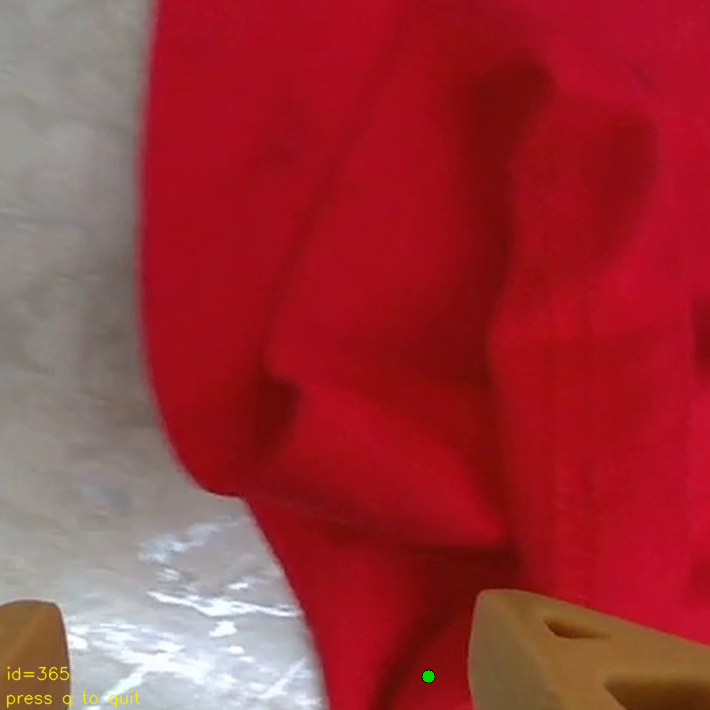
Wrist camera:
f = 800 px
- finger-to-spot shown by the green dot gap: 7 cm
